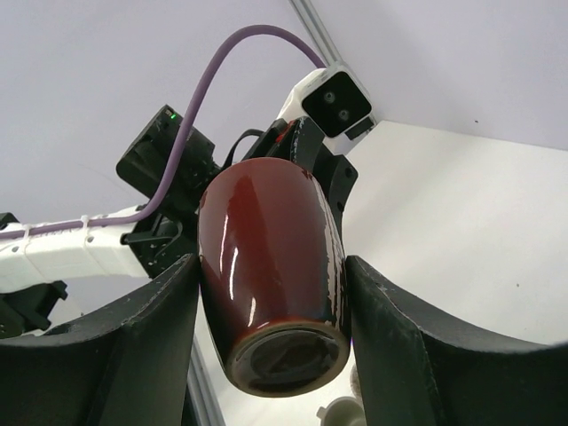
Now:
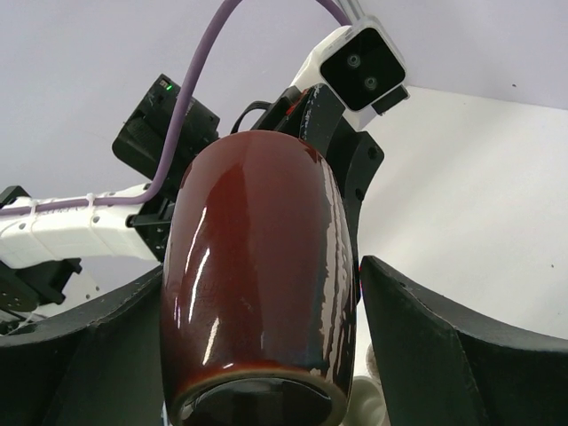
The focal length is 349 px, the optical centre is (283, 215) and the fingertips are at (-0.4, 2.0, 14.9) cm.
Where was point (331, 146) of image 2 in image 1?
[315, 167]
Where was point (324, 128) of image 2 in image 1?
[309, 152]
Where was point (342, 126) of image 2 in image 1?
[322, 151]
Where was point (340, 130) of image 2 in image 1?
[321, 154]
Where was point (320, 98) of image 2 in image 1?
[305, 128]
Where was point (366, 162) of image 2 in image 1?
[344, 180]
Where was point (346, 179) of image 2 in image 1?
[329, 194]
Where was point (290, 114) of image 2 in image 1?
[280, 141]
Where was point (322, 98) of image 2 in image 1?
[306, 129]
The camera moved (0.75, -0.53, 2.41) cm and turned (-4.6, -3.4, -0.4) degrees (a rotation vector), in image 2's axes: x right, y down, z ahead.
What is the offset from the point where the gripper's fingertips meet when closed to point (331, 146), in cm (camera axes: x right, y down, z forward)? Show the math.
Match in image 1: (315, 167)
Lens distortion: small
With the camera's turn undone = (315, 167) rotated by (4.6, 3.4, 0.4) degrees = (337, 138)
Disparity in y = 138 − 146 = -8 px, too small to triangulate
Estimated depth ≈ 20.3 cm
Right of the camera = (x − centre x) × depth ÷ focal length = (331 − 283) × 20.3 ÷ 349 = 2.8 cm
Down from the camera = (y − centre y) × depth ÷ focal length = (146 − 215) × 20.3 ÷ 349 = -4.0 cm
From the fingertips = (right, down, depth) − fingertips = (2.8, -4.0, 20.3) − (-0.4, 2.0, 14.9) = (3.2, -6.0, 5.4) cm
Between the fingers? no
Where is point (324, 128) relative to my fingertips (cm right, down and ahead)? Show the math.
Match in image 1: (309, 152)
Lens distortion: small
With the camera's turn undone = (309, 152) rotated by (4.6, 3.4, 0.4) degrees = (331, 122)
Disparity in x = 331 − 324 = 7 px, too small to triangulate
Estimated depth ≈ 18.3 cm
Right of the camera = (x − centre x) × depth ÷ focal length = (324 − 283) × 18.3 ÷ 349 = 2.1 cm
Down from the camera = (y − centre y) × depth ÷ focal length = (128 − 215) × 18.3 ÷ 349 = -4.6 cm
From the fingertips = (right, down, depth) − fingertips = (2.1, -4.6, 18.3) − (-0.4, 2.0, 14.9) = (2.5, -6.6, 3.4) cm
Between the fingers? no
